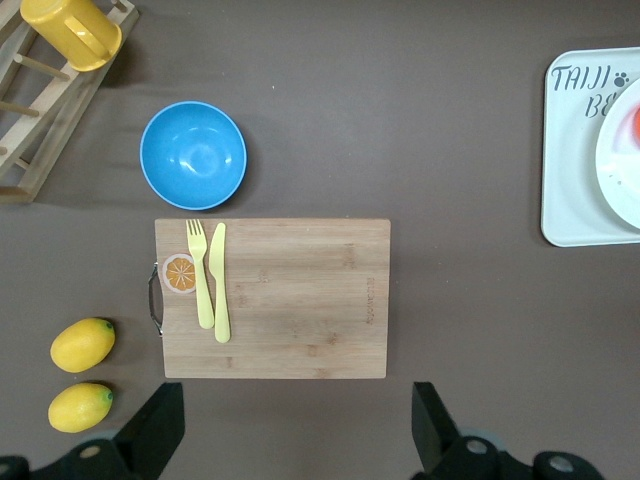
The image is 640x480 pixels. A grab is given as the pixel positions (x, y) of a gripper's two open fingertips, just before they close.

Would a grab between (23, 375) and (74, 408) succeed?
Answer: No

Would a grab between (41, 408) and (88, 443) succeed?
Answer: No

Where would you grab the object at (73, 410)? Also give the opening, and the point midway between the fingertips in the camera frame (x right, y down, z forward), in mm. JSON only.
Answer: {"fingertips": [[61, 383], [107, 424]], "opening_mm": 88, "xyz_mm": [-344, 230, 553]}

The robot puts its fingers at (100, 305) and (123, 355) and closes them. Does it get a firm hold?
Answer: No

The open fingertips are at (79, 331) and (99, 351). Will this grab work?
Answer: No

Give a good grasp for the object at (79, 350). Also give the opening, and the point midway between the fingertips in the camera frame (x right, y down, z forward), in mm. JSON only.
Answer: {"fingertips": [[69, 319], [106, 366]], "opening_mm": 84, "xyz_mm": [-331, 139, 540]}

